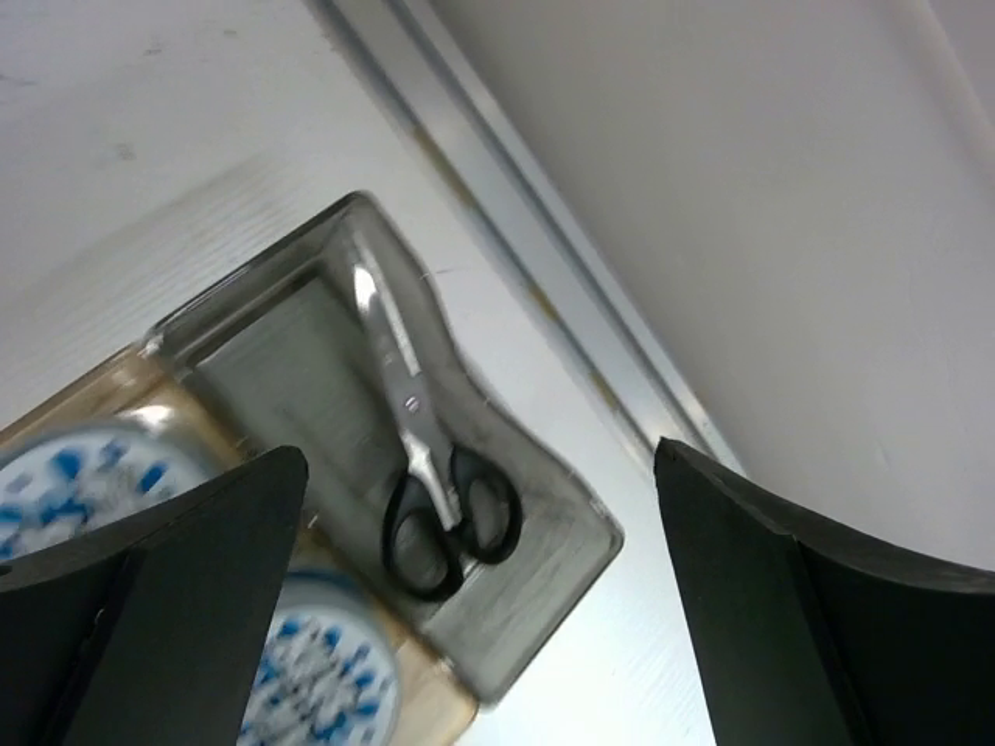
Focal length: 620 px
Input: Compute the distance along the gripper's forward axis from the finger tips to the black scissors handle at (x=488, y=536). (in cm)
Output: 4.0 cm from the fingertips.
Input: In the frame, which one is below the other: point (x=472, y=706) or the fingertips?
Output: In the frame, point (x=472, y=706) is below the fingertips.
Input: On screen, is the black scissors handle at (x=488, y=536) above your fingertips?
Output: No.
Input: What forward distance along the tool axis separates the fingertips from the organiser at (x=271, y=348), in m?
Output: About 0.087 m along the axis.
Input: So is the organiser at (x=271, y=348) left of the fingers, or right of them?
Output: I'm going with left.
